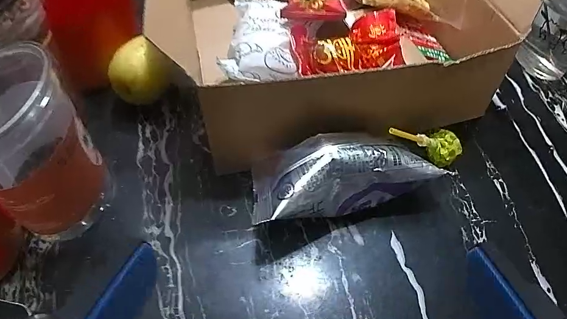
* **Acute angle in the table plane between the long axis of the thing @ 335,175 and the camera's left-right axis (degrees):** 11
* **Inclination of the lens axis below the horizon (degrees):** 56
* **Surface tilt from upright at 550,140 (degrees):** 90
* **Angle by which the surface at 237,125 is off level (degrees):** 88
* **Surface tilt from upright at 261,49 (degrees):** 67
